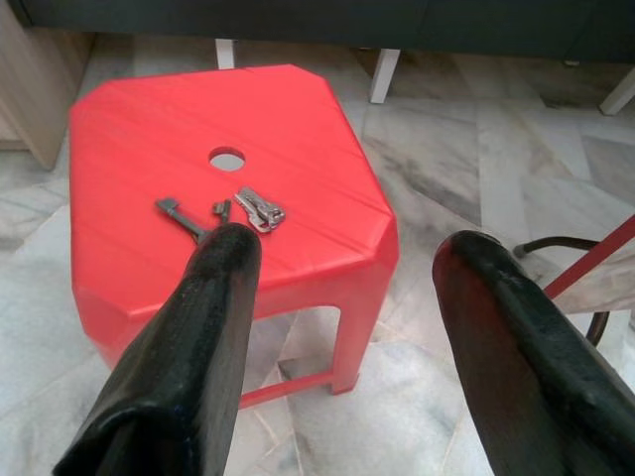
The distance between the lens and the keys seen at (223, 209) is 13.1 inches.
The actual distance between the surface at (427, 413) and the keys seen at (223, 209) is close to 22.2 inches.
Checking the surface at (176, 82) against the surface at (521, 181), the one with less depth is the surface at (176, 82).
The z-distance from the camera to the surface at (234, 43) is 37.4 inches.
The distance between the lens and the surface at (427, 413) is 27.8 inches.
